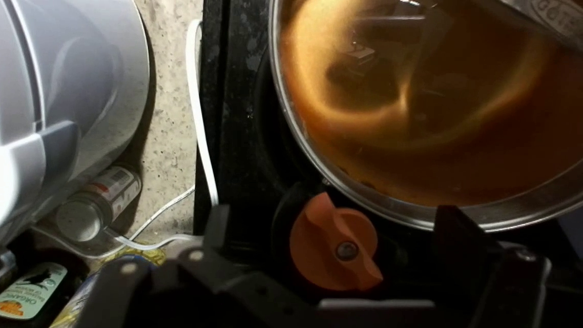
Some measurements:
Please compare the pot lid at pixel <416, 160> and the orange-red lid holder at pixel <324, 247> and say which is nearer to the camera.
the orange-red lid holder
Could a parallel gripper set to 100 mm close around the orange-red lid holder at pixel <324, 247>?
yes
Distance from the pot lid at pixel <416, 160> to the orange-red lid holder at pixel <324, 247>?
~16.6 cm
